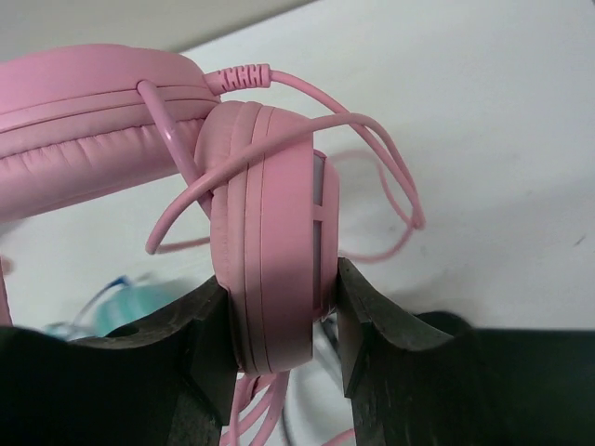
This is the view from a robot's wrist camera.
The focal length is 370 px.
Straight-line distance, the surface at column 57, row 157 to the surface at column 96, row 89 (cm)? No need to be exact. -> 2
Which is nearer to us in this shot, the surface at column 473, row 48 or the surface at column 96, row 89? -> surface at column 96, row 89
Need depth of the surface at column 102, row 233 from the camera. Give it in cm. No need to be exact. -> 43
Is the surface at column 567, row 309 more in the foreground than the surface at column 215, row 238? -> no
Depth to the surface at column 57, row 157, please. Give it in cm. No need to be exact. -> 11
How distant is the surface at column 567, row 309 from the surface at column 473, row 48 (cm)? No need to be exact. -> 29
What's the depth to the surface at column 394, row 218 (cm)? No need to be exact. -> 38
